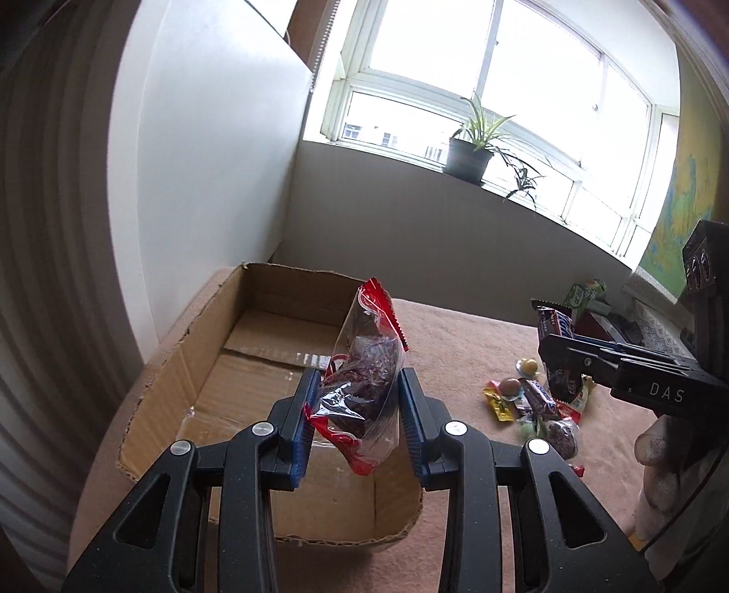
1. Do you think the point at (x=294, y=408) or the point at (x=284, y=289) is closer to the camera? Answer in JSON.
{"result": "point at (x=294, y=408)"}
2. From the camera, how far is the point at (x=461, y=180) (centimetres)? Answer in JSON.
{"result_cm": 73.0}
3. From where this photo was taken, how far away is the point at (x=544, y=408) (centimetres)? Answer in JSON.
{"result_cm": 25.4}
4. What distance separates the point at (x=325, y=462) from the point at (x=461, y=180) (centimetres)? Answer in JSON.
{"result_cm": 79.5}
